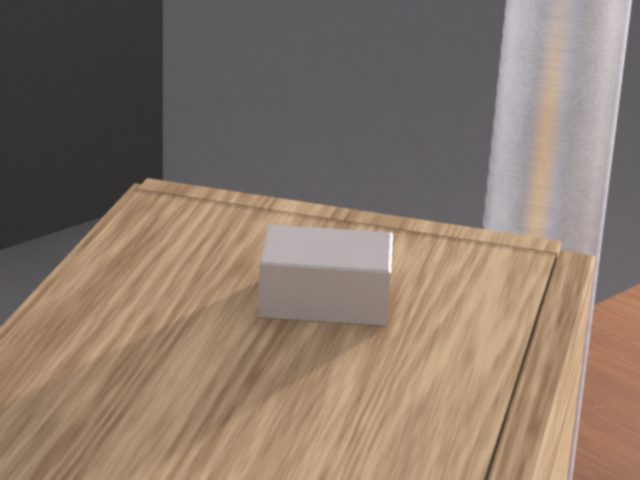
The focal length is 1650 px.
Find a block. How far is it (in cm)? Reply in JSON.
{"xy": [325, 275], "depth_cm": 57.5}
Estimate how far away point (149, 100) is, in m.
3.953
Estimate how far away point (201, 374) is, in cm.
54.8
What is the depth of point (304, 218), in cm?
66.1
